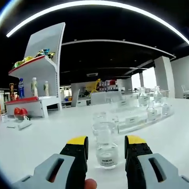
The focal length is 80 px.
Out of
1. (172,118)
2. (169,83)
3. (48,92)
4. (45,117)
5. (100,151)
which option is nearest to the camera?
(100,151)

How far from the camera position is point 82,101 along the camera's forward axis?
2.41 metres

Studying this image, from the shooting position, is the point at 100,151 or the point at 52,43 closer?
the point at 100,151

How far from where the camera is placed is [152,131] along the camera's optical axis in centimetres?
20.6

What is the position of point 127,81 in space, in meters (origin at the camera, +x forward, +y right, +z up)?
(5.325, 2.255, 0.888)

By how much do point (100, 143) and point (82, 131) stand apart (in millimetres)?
209

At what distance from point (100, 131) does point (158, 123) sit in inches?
10.81

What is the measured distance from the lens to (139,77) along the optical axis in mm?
5124

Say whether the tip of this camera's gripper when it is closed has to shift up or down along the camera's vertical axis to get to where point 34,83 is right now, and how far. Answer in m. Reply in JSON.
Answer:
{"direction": "up", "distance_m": 0.147}

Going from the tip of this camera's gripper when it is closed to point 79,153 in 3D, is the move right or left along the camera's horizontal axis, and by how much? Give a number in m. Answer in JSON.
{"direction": "left", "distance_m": 0.032}

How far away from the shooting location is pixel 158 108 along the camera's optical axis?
0.29 meters

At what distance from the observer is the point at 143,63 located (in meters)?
4.26

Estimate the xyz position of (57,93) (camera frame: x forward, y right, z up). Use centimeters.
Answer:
(89.6, -43.2, 1.2)

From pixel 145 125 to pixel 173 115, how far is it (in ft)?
0.63

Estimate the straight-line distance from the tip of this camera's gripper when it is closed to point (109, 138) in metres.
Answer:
0.02

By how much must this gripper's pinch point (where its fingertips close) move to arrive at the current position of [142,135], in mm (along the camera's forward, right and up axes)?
(84, 133, -79)

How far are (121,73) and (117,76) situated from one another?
1.126 ft

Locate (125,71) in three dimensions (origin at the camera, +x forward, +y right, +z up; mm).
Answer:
(5396, 2161, 1607)

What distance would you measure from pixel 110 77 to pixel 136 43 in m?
3.29

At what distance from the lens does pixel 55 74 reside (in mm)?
879

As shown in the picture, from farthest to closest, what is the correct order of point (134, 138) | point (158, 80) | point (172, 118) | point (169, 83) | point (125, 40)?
point (158, 80), point (169, 83), point (125, 40), point (172, 118), point (134, 138)

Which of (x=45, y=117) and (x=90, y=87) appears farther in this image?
(x=90, y=87)

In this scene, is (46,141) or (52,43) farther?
(52,43)

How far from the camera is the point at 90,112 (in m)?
0.66

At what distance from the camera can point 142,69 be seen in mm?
4950

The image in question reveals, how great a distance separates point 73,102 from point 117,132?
155.3cm

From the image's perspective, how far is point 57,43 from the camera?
35.09 inches
